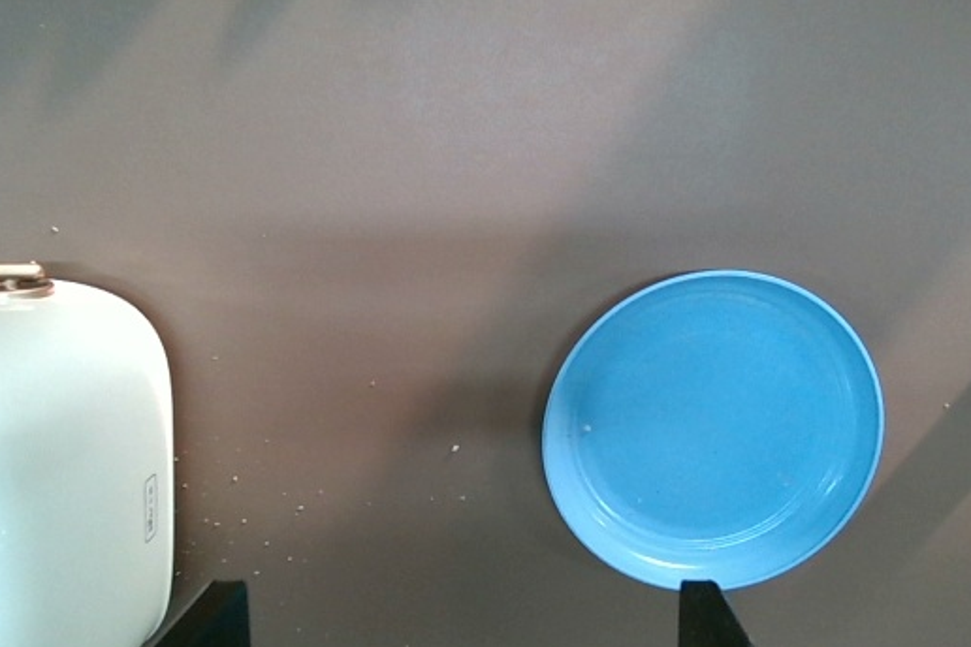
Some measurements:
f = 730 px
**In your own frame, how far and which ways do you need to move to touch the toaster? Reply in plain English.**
Approximately 19.2 cm to the left, 2.7 cm up and 14.6 cm forward.

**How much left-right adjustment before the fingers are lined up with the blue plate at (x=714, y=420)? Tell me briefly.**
From here, 13.2 cm to the right.

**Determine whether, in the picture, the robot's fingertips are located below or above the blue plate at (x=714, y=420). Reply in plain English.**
In the picture, the robot's fingertips are below the blue plate at (x=714, y=420).

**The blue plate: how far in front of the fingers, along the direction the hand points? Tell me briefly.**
Roughly 27.7 cm.

